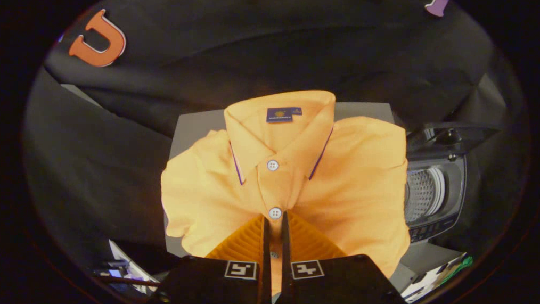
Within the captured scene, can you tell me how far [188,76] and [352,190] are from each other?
0.633 m

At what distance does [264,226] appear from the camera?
12.1 cm

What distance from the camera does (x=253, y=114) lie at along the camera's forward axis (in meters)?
0.199

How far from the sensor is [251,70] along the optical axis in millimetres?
506

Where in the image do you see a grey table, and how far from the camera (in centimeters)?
(194, 126), 31.4 centimeters

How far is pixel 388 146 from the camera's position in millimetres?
169

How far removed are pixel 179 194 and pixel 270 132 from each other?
136mm

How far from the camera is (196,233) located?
15.4 cm

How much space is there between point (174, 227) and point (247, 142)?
0.478 ft

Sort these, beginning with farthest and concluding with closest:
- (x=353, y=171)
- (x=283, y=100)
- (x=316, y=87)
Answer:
(x=316, y=87), (x=283, y=100), (x=353, y=171)

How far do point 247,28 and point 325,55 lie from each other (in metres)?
0.256

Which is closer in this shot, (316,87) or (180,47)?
(180,47)

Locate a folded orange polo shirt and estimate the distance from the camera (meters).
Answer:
(353,182), 0.158 meters

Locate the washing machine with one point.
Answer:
(436, 220)

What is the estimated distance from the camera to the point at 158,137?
86.5 cm

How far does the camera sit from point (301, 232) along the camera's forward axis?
0.351 ft

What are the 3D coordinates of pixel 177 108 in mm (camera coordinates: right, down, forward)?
(-446, -234, 706)

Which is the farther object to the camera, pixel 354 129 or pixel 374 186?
pixel 354 129

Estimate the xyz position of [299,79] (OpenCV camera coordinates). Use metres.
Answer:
(0.103, -0.298, 0.558)

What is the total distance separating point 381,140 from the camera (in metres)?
0.174
